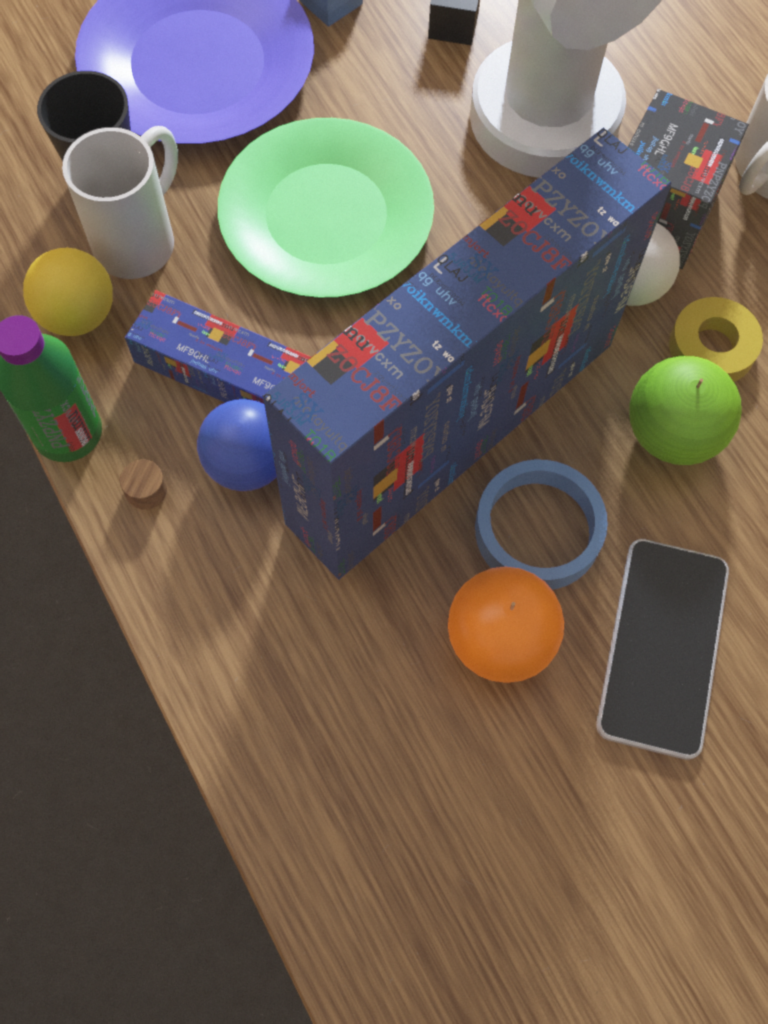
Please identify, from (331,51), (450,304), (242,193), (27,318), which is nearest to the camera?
(450,304)

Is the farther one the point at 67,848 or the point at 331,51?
the point at 67,848

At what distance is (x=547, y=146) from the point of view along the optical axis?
966 mm

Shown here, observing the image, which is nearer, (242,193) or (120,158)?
(120,158)

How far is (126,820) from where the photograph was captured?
1.443 meters

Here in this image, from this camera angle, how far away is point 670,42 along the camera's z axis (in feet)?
3.459

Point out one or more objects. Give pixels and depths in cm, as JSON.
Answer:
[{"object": "box", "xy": [461, 352], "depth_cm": 69.8}, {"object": "bottle", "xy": [46, 391], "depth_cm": 79.9}]

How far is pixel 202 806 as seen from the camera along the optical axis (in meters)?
1.450

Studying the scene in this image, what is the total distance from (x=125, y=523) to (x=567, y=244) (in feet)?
1.245

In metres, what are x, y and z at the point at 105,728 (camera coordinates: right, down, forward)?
(-0.350, 0.272, 1.485)

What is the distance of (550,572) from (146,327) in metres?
0.353

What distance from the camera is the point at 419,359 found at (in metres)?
0.696

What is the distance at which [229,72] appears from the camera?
1.030 meters

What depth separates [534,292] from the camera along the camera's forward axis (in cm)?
71.4

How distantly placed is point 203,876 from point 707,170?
0.986m

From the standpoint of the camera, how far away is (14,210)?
97.7 cm

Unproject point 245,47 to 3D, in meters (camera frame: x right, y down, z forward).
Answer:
(-0.122, -0.409, 1.041)

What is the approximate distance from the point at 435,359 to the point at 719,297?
342mm
